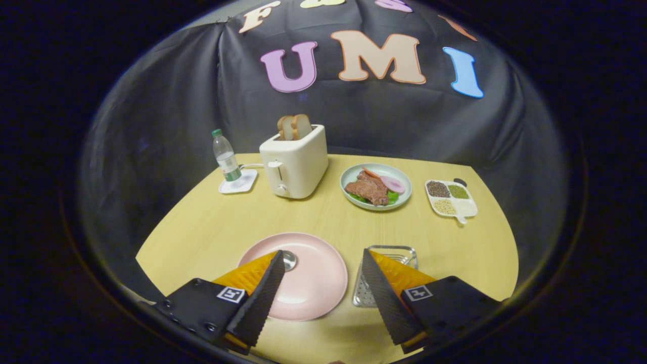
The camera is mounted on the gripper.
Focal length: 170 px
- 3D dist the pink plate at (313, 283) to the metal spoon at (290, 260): 6.7 centimetres
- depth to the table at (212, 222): 38.7 centimetres
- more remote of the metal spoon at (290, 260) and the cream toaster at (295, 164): the cream toaster
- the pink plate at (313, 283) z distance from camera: 25.0 centimetres
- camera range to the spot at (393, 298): 6.5 centimetres
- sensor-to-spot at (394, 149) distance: 65.5 centimetres
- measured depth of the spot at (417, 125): 54.2 centimetres
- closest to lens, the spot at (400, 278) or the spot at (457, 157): the spot at (400, 278)
